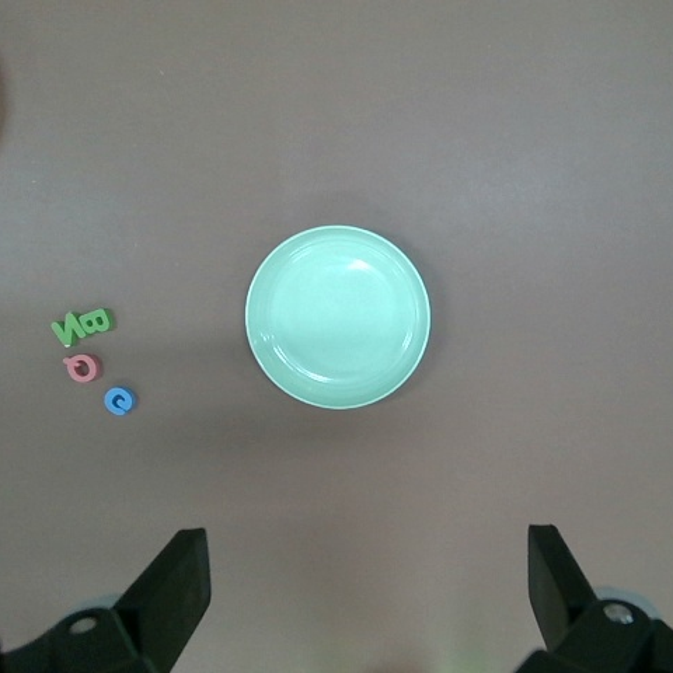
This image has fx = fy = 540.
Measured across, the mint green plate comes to 0.198 m.
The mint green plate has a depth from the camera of 0.602 m.
